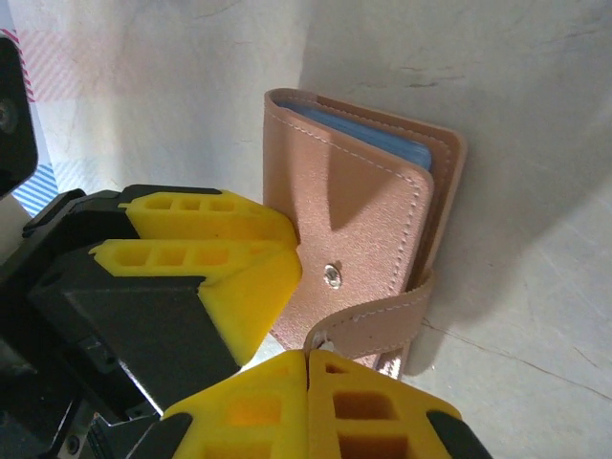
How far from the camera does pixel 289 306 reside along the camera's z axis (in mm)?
162

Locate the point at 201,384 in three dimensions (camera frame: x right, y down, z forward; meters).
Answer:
(-0.032, 0.050, 0.121)

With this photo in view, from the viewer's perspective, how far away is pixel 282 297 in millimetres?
128

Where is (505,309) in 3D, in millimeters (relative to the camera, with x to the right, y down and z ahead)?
(60, 23, 111)

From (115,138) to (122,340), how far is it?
23.5 centimetres

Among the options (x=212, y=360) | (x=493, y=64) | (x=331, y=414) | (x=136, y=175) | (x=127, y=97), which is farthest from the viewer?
(x=136, y=175)

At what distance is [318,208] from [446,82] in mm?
53

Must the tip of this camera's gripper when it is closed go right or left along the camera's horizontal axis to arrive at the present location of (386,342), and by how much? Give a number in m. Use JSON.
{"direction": "right", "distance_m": 0.024}

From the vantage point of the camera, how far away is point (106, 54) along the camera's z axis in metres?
0.26

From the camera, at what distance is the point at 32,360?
4.13 inches

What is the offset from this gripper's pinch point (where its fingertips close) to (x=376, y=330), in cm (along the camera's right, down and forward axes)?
(2.0, -0.7, 1.4)

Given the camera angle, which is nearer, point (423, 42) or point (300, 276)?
point (423, 42)

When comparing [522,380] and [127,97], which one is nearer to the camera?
[522,380]

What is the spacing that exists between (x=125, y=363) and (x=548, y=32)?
14.1 centimetres

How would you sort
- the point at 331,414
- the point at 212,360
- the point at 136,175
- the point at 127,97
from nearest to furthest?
1. the point at 331,414
2. the point at 212,360
3. the point at 127,97
4. the point at 136,175

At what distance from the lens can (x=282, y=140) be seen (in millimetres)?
129

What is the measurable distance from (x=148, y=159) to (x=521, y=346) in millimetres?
245

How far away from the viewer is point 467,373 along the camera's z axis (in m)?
0.13

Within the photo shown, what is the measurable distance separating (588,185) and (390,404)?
0.07 metres

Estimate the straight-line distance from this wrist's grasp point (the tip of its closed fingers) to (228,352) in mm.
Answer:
33

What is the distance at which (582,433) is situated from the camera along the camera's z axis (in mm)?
105

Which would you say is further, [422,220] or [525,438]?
[525,438]

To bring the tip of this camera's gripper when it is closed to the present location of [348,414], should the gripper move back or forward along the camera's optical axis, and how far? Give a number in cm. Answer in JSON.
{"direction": "back", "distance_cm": 2.0}

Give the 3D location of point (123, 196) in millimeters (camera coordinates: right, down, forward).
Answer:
(-69, -13, 146)

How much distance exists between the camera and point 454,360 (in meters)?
0.13

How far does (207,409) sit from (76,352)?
0.248 ft

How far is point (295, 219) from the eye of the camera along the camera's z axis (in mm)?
139
